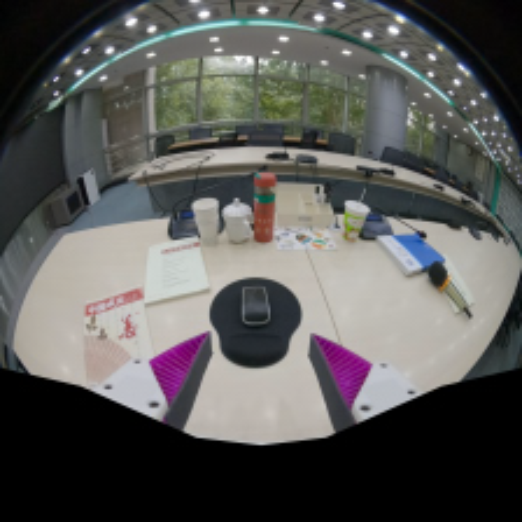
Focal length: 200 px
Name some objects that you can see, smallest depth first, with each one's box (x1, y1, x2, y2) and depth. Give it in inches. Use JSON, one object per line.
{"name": "black mouse pad", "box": [210, 277, 301, 368], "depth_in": 15.1}
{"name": "sticker sheet", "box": [84, 289, 154, 387], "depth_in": 15.2}
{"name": "red bottle", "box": [254, 172, 277, 242], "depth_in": 21.6}
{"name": "white paper booklet", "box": [144, 238, 210, 303], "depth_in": 21.8}
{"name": "white paper cup", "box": [191, 198, 219, 221], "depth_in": 22.4}
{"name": "white lidded mug", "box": [191, 198, 219, 247], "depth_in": 22.5}
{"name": "white lidded mug", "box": [221, 198, 254, 242], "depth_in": 23.6}
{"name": "blue book", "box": [378, 233, 445, 275], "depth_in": 23.8}
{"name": "white paper cup", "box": [343, 200, 371, 242], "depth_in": 23.9}
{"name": "white paper cup", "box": [196, 219, 219, 247], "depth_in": 24.6}
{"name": "sticker sheet", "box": [275, 228, 336, 252], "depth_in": 27.4}
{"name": "beige box", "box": [275, 182, 333, 228], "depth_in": 30.2}

